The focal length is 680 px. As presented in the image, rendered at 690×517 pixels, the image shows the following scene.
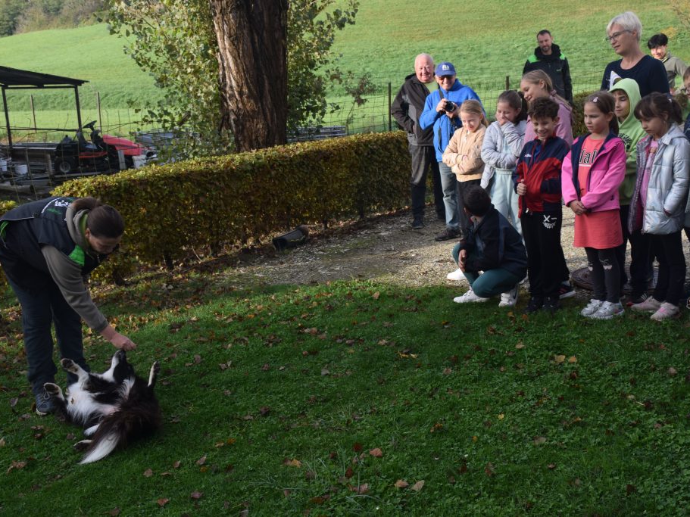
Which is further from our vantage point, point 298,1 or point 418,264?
point 298,1

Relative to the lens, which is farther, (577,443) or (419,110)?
(419,110)

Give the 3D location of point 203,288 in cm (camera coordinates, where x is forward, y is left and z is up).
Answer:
(852, 177, -37)

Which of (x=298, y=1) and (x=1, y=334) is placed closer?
(x=1, y=334)

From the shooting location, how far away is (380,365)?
574 centimetres

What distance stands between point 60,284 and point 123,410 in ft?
3.28

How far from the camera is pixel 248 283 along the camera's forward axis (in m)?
8.63

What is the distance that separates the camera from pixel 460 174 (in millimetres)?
7980

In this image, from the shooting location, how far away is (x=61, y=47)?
6317 centimetres

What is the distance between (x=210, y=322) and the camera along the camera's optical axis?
23.6 ft

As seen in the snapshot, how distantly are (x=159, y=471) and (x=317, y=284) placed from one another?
4.04 metres

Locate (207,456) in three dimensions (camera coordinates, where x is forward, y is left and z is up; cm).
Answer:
(466, 94, -135)

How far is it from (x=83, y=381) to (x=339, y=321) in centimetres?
254

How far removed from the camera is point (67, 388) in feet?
17.8

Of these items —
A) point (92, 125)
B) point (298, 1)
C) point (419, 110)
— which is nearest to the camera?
point (419, 110)

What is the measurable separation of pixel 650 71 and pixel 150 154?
43.9 feet

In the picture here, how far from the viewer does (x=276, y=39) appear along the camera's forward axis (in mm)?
11001

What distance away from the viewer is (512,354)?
18.4ft

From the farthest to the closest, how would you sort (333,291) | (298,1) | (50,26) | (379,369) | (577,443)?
(50,26) → (298,1) → (333,291) → (379,369) → (577,443)

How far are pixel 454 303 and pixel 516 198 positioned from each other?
125cm

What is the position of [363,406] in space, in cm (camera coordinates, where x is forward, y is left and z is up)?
(510, -14, -111)

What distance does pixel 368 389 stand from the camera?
17.6 feet

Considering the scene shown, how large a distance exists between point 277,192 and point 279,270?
156cm
